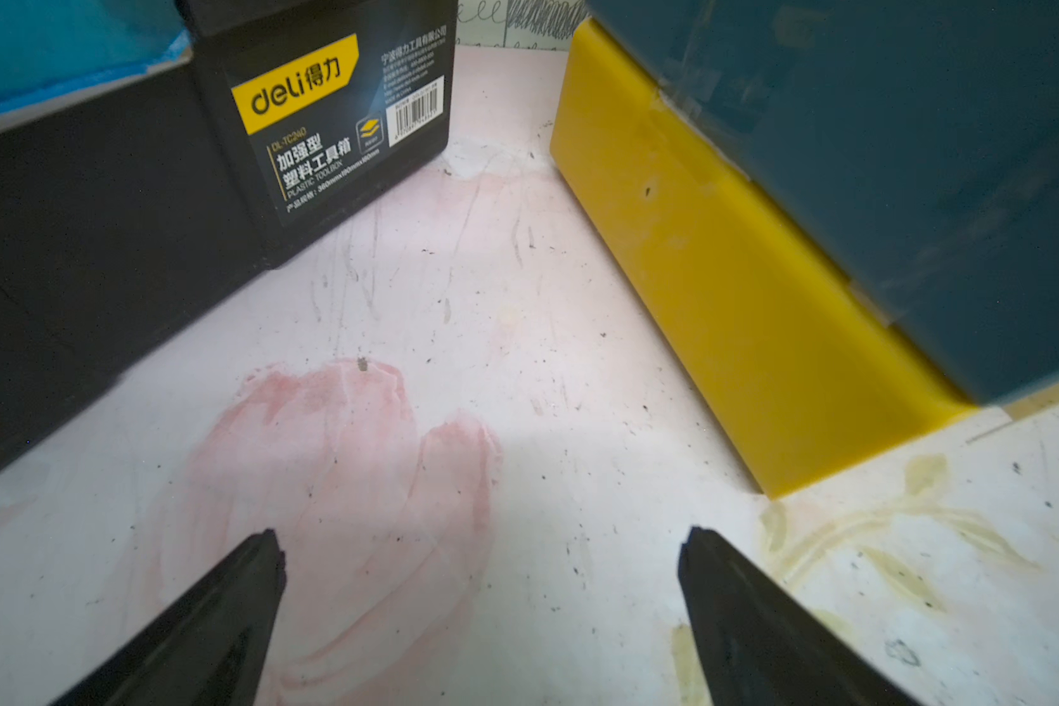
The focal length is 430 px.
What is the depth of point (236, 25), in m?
0.118
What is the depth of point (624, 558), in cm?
14.6
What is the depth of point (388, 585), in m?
0.136
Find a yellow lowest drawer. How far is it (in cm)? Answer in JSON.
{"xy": [817, 387], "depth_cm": 12.9}
